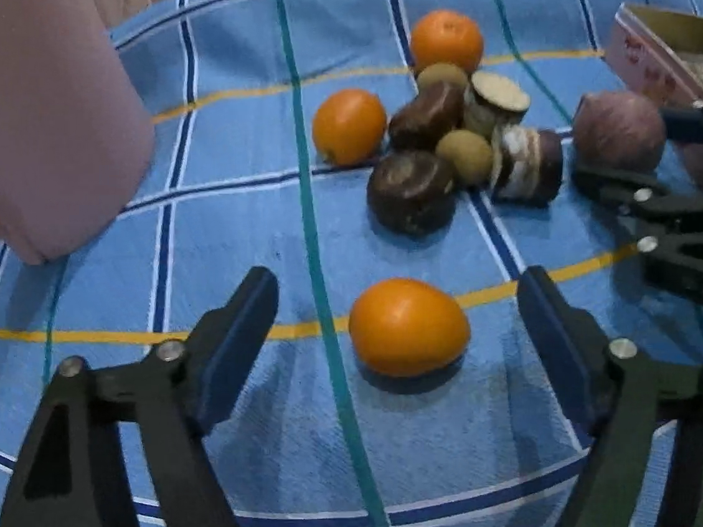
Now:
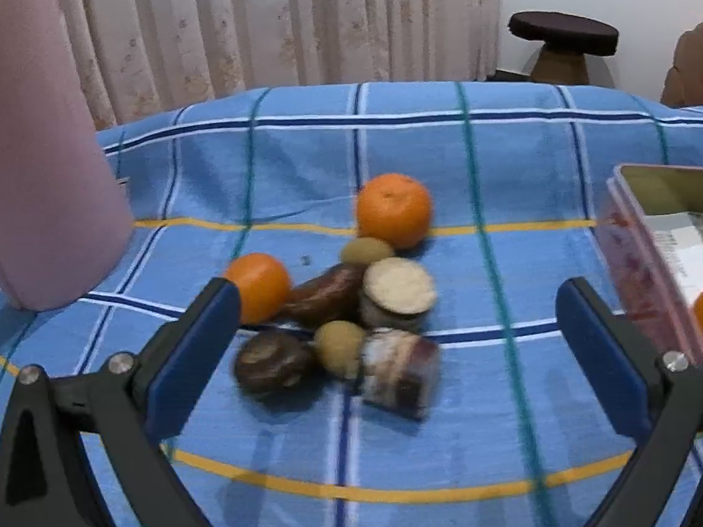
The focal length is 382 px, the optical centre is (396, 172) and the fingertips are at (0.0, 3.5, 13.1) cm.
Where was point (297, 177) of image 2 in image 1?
[339, 28]
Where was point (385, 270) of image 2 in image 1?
[483, 78]
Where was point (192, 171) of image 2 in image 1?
[212, 48]
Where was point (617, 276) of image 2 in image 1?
[636, 89]
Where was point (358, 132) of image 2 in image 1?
out of view
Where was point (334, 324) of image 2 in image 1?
[454, 134]
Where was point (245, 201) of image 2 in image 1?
[287, 60]
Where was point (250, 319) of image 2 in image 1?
[352, 157]
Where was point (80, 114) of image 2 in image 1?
[86, 5]
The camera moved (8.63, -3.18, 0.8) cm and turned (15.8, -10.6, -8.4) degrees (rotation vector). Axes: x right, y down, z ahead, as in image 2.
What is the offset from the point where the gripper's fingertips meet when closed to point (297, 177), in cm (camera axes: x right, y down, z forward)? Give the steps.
Match in image 1: (339, 28)
Lens distortion: small
Corrected for the turn = (339, 28) rotated by (-15.8, 10.6, 8.4) degrees = (424, 139)
Disparity in x = 424 - 297 = 127 px
Pixels from centre = 424 - 396 = 28 px
Depth = (focal length * move right - pixels from centre * move ahead) / disparity = (382 * 8.63 - 28 * 0.8) / 127 = (3296.66 - 22.4) / 127 = 3274.26 / 127 = 25.8 cm
Right of the camera ~ -6.9 cm
Down from the camera ~ 0.4 cm
Offset = (right, down, depth) - fingertips = (-6.9, 0.4, 25.8) - (0.0, 3.5, 13.1) = (-6.9, -3.1, 12.7) cm
Between the fingers? no
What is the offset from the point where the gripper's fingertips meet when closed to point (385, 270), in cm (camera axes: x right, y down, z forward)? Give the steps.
Match in image 1: (483, 78)
Lens distortion: small
Corrected for the turn = (483, 78) rotated by (-15.8, 10.6, 8.4) degrees = (564, 202)
Disparity in x = 564 - 385 = 179 px
Pixels from centre = 564 - 396 = 168 px
Depth = (focal length * move right - pixels from centre * move ahead) / disparity = (382 * 8.63 - 168 * 0.8) / 179 = (3296.66 - 134.4) / 179 = 3162.26 / 179 = 17.7 cm
Right of the camera = (x - centre x) * depth / focal length = (385 - 396) * 17.7 / 382 = -0.5 cm
Down from the camera = (y - centre y) * depth / focal length = (270 - 172) * 17.7 / 382 = 4.5 cm
Offset = (right, down, depth) - fingertips = (-0.5, 4.5, 17.7) - (0.0, 3.5, 13.1) = (-0.5, 1.0, 4.6) cm
Between the fingers? no
